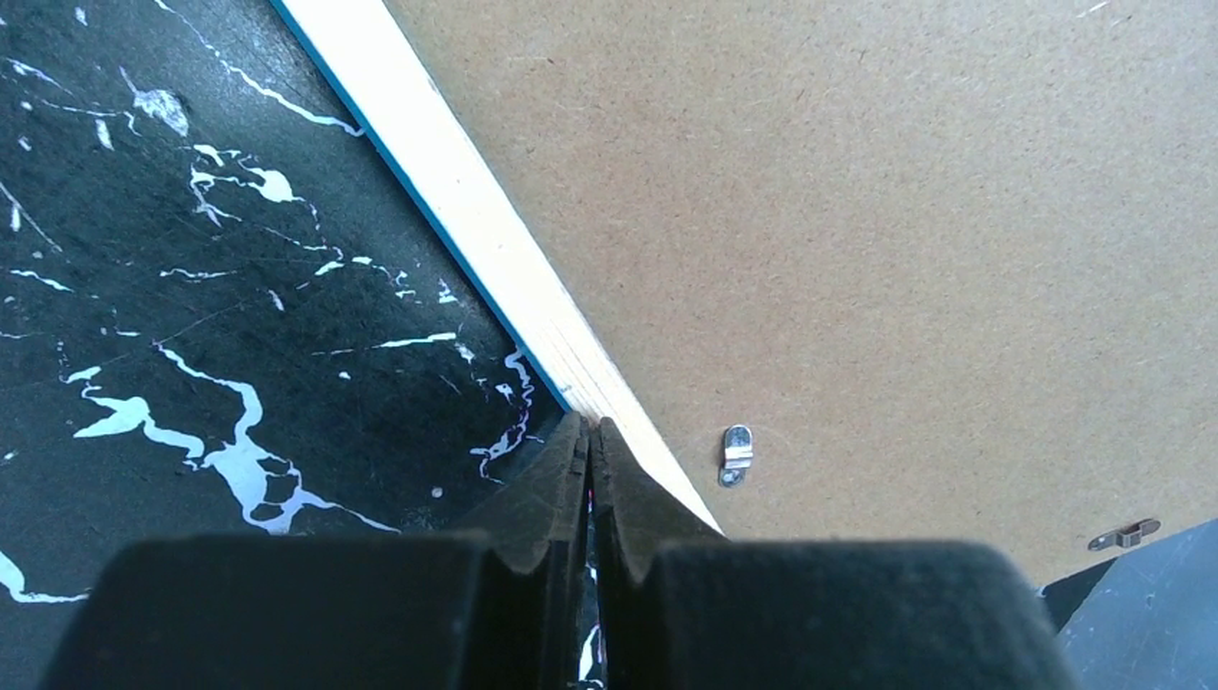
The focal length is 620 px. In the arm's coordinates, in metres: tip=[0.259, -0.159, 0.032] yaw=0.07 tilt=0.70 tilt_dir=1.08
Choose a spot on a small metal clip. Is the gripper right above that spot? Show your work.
Small metal clip: at (737, 437)
Spot straight below the gripper: (572, 410)
Error right in the image ≈ 0.055 m
Error up in the image ≈ -0.020 m
Image right, in the arm's axes = (cos(yaw), sin(yaw)) = (cos(0.07), sin(0.07)) = (0.998, 0.070)
Image up, in the arm's axes = (-sin(yaw), cos(yaw)) = (-0.070, 0.998)
Move = error right · image right + error up · image up = 0.055 · (0.998, 0.070) + (-0.020) · (-0.070, 0.998) = (0.056, -0.016) m
New position = tip + move = (0.259, -0.159) + (0.056, -0.016) = (0.315, -0.175) m
Distance to move = √(0.056² + (-0.016)²) = 0.058 m
Lined up (within 0.02 m)? 0.058 ≥ 0.02, so no
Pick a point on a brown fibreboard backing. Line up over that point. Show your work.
Brown fibreboard backing: at (865, 200)
Spot straight below the gripper: (572, 410)
Error right in the image ≈ 0.082 m
Error up in the image ≈ 0.050 m
Image right, in the arm's axes = (cos(yaw), sin(yaw)) = (cos(0.07), sin(0.07)) = (0.998, 0.070)
Image up, in the arm's axes = (-sin(yaw), cos(yaw)) = (-0.070, 0.998)
Move = error right · image right + error up · image up = 0.082 · (0.998, 0.070) + 0.050 · (-0.070, 0.998) = (0.078, 0.056) m
New position = tip + move = (0.259, -0.159) + (0.078, 0.056) = (0.337, -0.103) m
Distance to move = √(0.078² + 0.056²) = 0.096 m
Lined up before moving (within 0.02 m)? 0.096 ≥ 0.02, so no
